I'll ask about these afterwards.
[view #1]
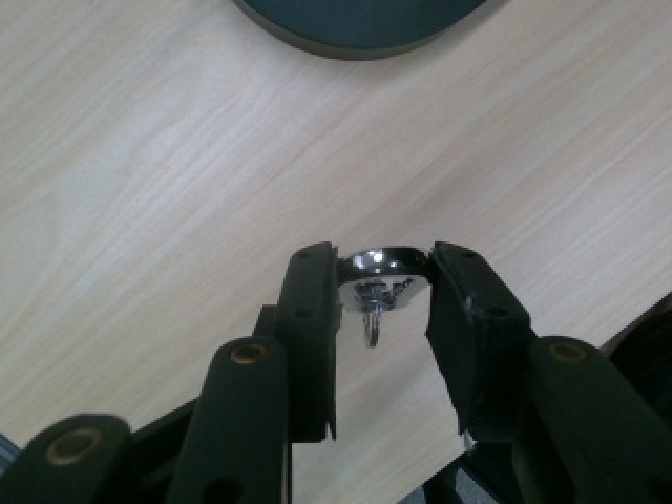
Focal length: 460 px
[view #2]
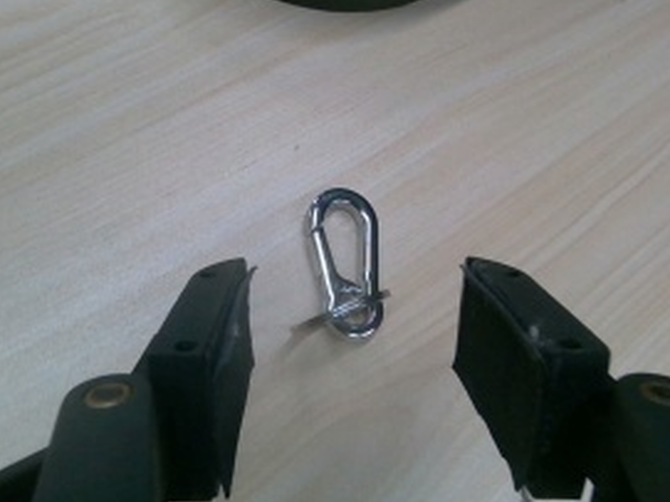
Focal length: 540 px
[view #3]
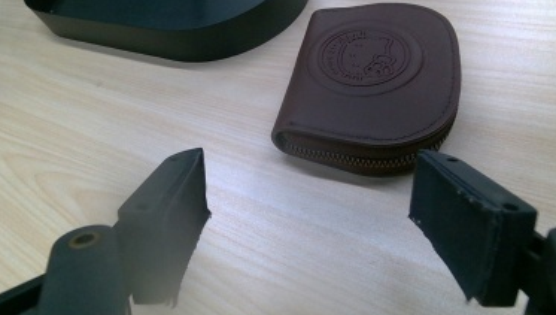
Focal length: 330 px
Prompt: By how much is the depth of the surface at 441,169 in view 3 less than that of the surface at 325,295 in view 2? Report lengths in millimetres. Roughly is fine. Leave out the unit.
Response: 83

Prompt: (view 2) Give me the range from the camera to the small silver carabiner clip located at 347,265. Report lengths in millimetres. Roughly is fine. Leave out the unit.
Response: 172

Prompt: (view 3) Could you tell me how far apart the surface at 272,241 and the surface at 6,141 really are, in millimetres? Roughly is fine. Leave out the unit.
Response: 221

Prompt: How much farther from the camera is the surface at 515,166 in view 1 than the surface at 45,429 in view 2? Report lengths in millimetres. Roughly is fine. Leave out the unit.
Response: 97

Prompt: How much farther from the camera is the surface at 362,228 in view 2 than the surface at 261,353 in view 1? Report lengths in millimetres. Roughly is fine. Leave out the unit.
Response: 105

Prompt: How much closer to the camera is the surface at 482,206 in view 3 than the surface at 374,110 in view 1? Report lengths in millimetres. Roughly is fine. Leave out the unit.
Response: 152

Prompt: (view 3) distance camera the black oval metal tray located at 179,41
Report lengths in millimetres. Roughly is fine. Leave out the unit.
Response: 226

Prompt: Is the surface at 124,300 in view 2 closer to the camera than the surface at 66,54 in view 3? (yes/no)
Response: Yes.

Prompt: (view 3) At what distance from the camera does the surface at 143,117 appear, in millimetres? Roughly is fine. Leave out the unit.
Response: 221

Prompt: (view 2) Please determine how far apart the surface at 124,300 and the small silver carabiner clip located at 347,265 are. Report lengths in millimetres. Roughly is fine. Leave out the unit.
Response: 68

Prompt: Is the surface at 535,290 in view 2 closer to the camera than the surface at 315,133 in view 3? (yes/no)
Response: Yes.

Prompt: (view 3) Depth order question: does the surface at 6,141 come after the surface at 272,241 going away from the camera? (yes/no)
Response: Yes.

